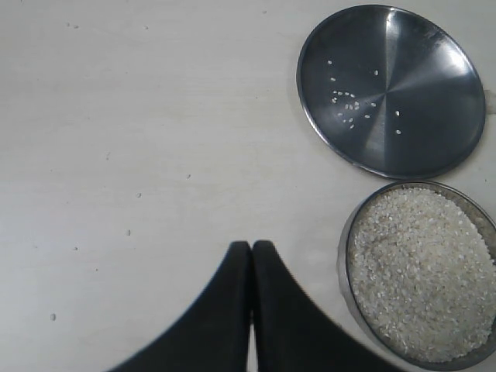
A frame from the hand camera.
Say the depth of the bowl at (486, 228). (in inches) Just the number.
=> 12.5
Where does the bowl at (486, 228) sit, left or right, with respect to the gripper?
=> right
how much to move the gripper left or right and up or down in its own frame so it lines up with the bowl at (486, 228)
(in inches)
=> 7.7 to the right / 3.4 down
